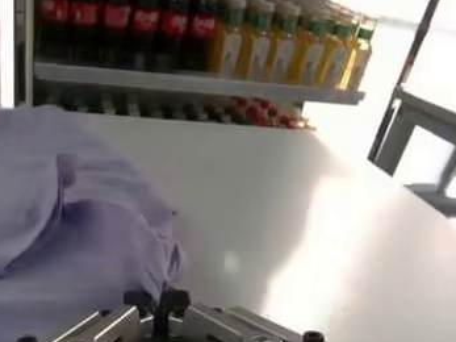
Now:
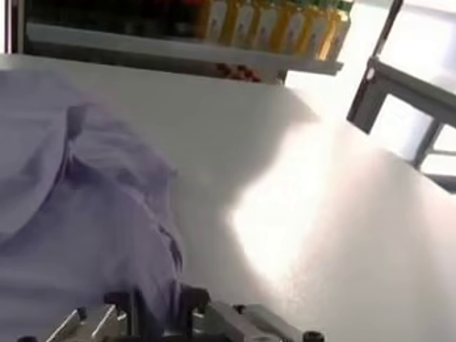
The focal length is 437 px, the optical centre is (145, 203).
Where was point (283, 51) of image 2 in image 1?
[301, 82]
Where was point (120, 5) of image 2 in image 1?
[130, 41]
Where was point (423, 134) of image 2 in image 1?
[448, 159]
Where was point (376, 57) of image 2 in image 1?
[401, 86]
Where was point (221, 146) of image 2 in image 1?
[245, 217]
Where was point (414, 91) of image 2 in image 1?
[446, 124]
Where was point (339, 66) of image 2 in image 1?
[361, 95]
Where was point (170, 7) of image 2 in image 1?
[182, 41]
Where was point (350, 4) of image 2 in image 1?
[370, 32]
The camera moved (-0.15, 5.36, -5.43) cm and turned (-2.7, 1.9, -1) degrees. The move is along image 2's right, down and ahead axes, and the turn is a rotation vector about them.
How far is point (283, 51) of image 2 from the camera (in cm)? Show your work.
Match in image 1: (301, 82)
Lens distortion: small
With the camera's turn undone = (301, 82) rotated by (2.7, -1.9, 1) degrees = (289, 64)
Shift in y = 64 - 51 = 13 px
Pixels from centre = 64 - 203 = -139 px
Depth = (focal length * move down - pixels from centre * move ahead) / shift = (437 * 5.36 - (-139) * (-5.43)) / 13 = (2342.32 - 754.77) / 13 = 1587.55 / 13 = 122.1 cm
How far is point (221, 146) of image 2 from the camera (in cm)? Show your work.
Match in image 1: (245, 217)
Lens distortion: small
With the camera's turn undone = (245, 217) rotated by (2.7, -1.9, 1) degrees = (230, 198)
Shift in y = 198 - 146 = 52 px
Pixels from centre = 198 - 203 = -5 px
Depth = (focal length * move down - pixels from centre * move ahead) / shift = (437 * 5.36 - (-5) * (-5.43)) / 52 = (2342.32 - 27.15) / 52 = 2315.17 / 52 = 44.5 cm
